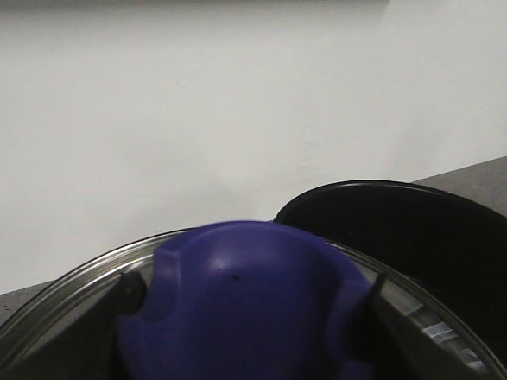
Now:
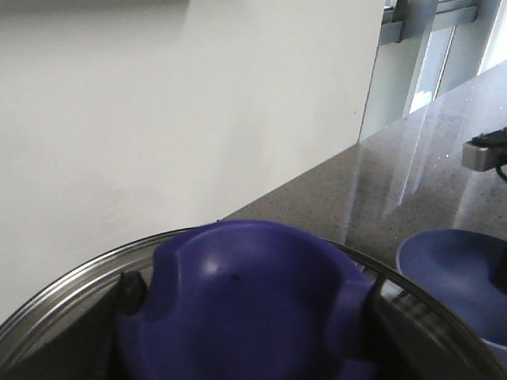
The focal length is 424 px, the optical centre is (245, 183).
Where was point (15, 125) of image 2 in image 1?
[259, 82]
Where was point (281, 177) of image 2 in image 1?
[449, 163]
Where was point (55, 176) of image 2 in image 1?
[274, 122]
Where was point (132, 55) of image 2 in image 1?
[340, 39]
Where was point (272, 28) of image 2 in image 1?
[459, 23]
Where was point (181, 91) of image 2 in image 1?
[371, 70]
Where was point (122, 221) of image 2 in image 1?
[310, 168]
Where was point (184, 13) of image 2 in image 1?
[384, 8]
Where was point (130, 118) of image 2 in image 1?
[330, 87]
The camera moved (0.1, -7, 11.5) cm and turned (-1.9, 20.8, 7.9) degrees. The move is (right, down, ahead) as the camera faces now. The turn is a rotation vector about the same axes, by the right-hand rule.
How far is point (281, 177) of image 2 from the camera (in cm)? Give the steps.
Same point in image 1: (449, 163)
Lens distortion: small
With the camera's turn undone = (449, 163) rotated by (1.9, -20.8, -7.9) degrees = (277, 136)
Parallax in y = 136 - 177 = -41 px
Pixels from centre = 136 - 183 = -47 px
Depth = (focal length · move down - pixels from centre · move ahead) / parallax = (424 · (-7) - (-47) · 11.5) / (-41) = (-2968 - (-540.5)) / (-41) = -2427.5 / (-41) = 59.2 cm
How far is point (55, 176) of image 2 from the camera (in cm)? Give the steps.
Same point in image 1: (274, 122)
Lens distortion: small
With the camera's turn undone = (274, 122) rotated by (1.9, -20.8, -7.9) degrees = (106, 112)
Parallax in y = 112 - 176 = -64 px
Pixels from centre = 112 - 183 = -71 px
Depth = (focal length · move down - pixels from centre · move ahead) / parallax = (424 · (-7) - (-71) · 11.5) / (-64) = (-2968 - (-816.5)) / (-64) = -2151.5 / (-64) = 33.6 cm
